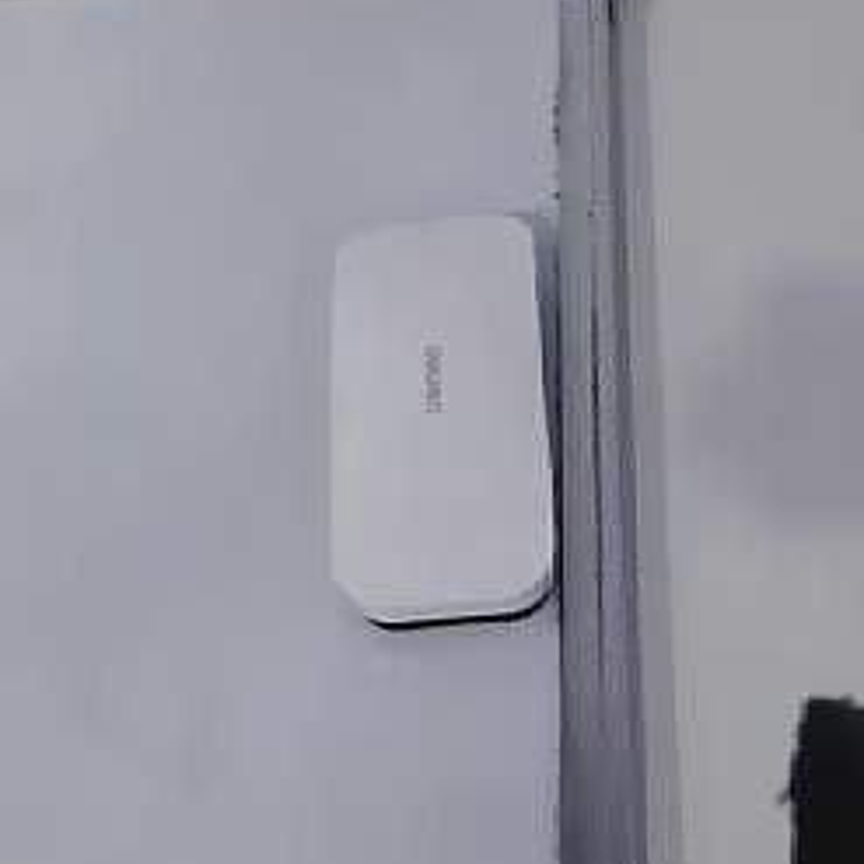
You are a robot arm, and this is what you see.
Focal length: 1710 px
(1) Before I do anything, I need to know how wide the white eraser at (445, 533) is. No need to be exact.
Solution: 2 in
